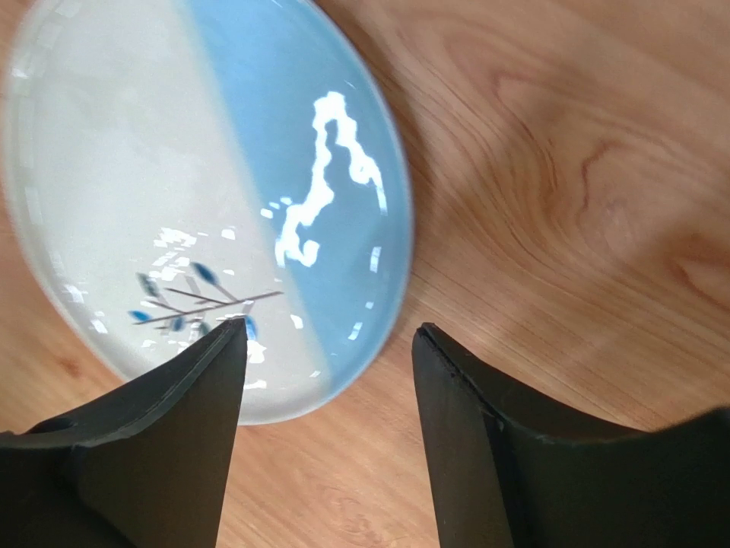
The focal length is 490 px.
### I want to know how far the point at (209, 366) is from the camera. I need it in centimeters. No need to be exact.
10 centimeters

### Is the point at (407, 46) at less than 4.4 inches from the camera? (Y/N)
N

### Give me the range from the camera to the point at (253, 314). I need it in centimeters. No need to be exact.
22 centimeters

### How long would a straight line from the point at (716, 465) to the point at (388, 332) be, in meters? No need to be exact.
0.16 meters

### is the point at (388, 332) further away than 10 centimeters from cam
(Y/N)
Y

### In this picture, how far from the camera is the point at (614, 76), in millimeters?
155 millimeters

